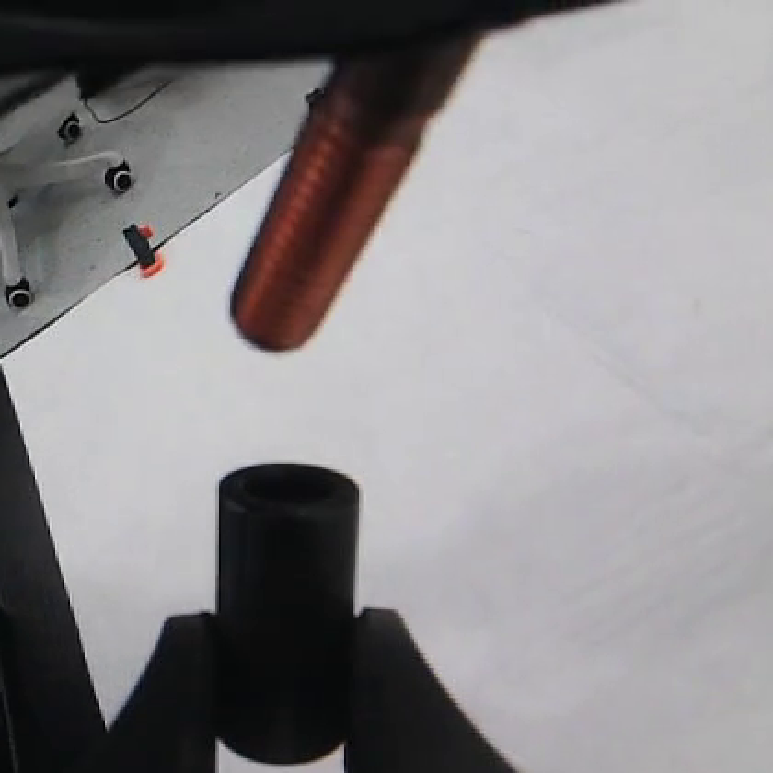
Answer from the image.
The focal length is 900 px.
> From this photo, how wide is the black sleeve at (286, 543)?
1.7 cm
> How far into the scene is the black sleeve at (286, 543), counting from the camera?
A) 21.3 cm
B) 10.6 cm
B)
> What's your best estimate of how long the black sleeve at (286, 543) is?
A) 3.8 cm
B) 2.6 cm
A)
